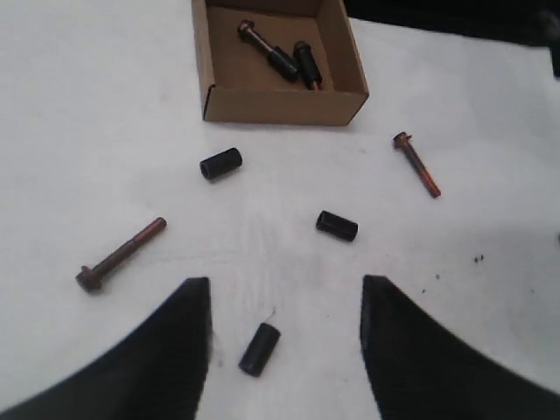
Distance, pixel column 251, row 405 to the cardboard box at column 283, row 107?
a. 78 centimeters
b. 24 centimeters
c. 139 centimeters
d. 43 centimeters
b. 24 centimeters
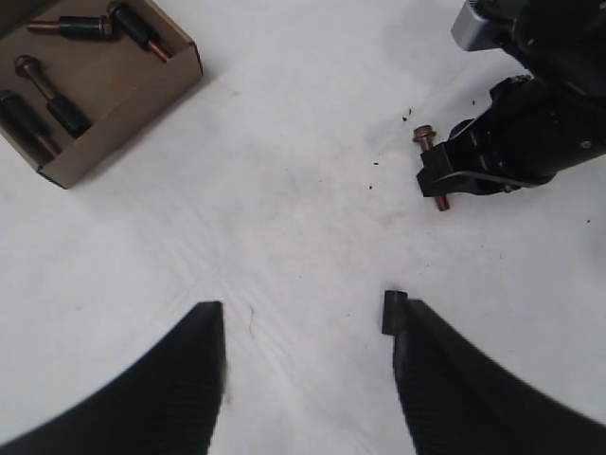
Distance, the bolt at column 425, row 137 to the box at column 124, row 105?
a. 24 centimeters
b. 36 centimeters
a. 24 centimeters
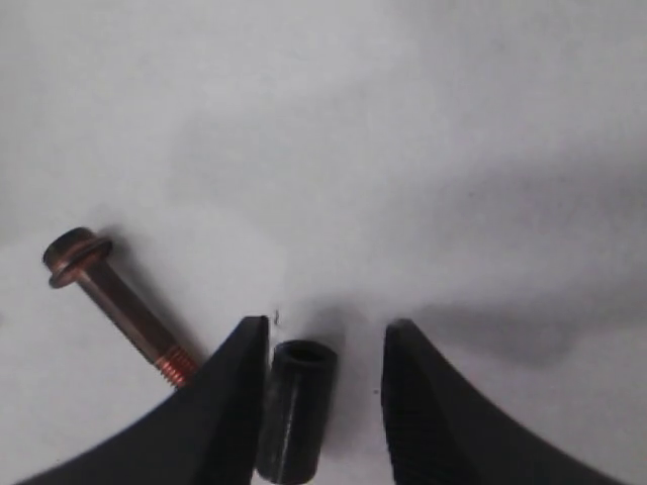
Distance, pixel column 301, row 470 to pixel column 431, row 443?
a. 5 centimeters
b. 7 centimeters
b. 7 centimeters
